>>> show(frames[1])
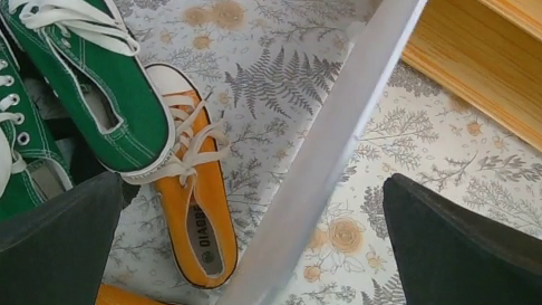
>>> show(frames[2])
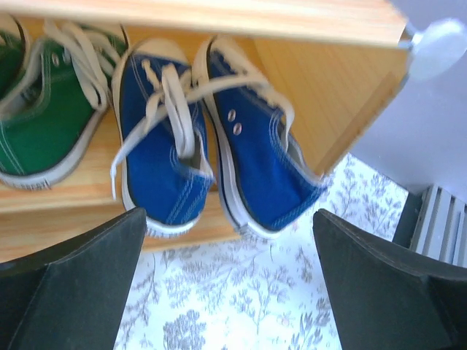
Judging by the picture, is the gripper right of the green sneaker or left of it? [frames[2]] Right
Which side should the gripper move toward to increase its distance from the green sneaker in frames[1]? Right
